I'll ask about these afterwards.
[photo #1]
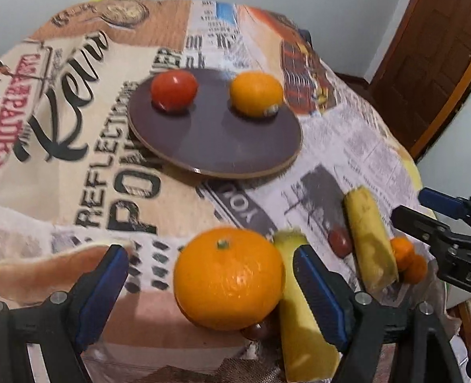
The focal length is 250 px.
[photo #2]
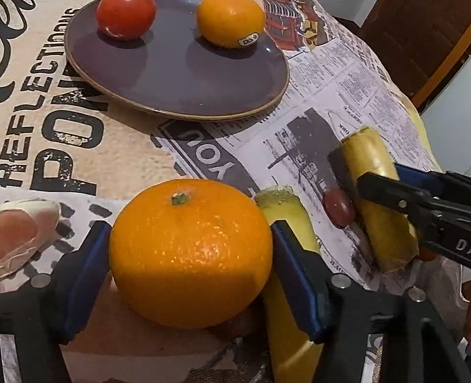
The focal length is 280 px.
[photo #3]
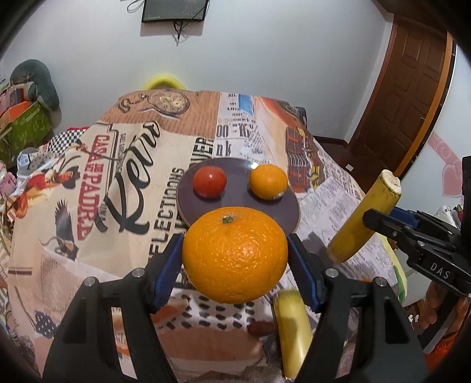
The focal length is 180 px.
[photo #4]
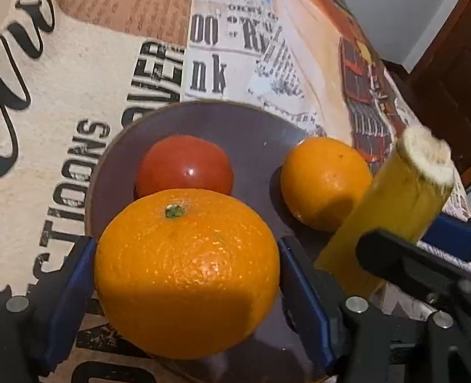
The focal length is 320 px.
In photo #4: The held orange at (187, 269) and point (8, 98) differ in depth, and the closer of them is the held orange at (187, 269).
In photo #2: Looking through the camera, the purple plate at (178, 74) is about 198 mm away.
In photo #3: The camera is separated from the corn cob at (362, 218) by 141 mm.
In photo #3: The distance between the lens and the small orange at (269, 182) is 274 mm.
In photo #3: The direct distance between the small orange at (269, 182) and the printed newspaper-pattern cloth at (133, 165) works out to 231 mm.
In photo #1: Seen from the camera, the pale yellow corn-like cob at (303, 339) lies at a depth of 124 mm.
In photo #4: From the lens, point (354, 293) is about 139 mm away.
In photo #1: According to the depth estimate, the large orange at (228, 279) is 119 mm from the camera.
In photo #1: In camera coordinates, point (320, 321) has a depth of 79 mm.
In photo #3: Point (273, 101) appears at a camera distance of 590 mm.
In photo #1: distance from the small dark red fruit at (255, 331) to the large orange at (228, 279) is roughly 50 mm
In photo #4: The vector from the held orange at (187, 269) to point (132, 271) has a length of 16 mm.
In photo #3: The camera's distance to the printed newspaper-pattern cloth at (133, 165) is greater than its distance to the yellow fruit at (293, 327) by 138 mm.
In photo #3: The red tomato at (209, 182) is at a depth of 254 mm.
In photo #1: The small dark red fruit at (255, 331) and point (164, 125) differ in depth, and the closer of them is the small dark red fruit at (255, 331).
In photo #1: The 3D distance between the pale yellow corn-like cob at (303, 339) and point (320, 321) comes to 62 mm.
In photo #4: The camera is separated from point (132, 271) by 89 mm.
